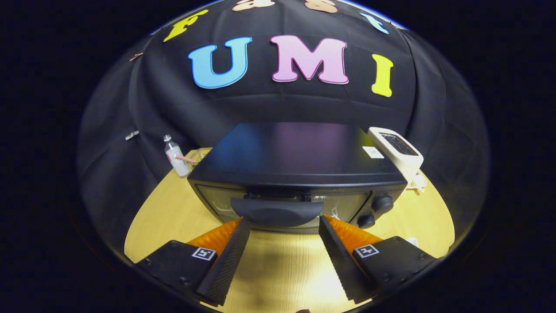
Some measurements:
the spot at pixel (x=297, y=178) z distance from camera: 16 centimetres
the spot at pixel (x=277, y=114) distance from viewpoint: 67 centimetres
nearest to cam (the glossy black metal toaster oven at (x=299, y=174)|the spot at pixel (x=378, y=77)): the glossy black metal toaster oven at (x=299, y=174)
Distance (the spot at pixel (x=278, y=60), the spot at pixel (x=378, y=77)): 55 centimetres
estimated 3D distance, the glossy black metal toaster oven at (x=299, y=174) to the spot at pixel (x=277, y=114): 59 centimetres
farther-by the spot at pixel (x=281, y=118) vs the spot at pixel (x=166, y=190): 30 centimetres
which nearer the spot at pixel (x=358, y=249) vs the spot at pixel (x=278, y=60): the spot at pixel (x=358, y=249)
